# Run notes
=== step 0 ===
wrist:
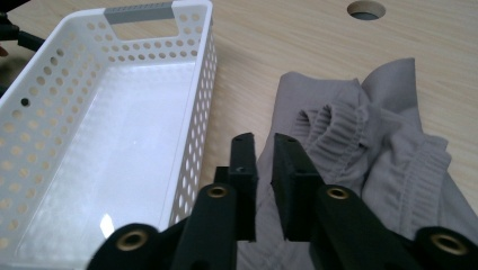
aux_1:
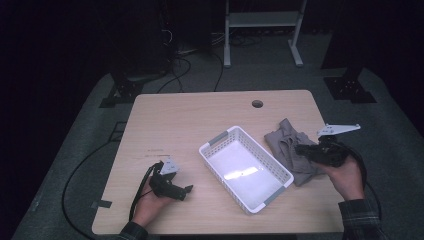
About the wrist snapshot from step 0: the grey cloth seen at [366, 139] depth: 0.159 m
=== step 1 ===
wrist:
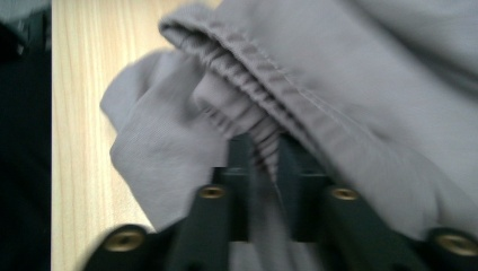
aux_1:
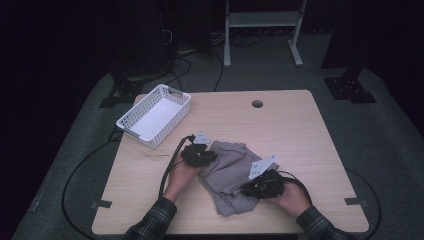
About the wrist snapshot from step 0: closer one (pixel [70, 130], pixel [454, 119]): Pixel [454, 119]
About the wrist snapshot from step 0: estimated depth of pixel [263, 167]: 0.215 m
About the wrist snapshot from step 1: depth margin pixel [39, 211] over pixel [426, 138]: 0.096 m
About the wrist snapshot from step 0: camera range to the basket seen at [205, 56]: 0.229 m
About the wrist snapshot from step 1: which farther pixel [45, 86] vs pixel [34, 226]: Pixel [45, 86]
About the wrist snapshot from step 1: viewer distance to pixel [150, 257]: 0.053 m
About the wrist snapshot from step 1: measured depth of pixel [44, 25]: 1.157 m
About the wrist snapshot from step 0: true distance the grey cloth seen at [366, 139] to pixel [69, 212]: 0.260 m
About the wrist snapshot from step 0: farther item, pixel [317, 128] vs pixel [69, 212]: Pixel [69, 212]
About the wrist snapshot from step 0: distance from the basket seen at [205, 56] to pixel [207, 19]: 0.039 m
